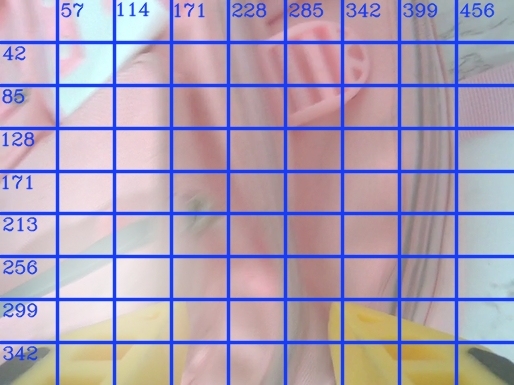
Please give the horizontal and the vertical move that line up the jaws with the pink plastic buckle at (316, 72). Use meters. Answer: Correction is 0.023 m to the right and 0.062 m up.
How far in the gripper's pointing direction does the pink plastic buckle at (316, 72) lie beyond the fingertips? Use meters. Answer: 0.067 m or so.
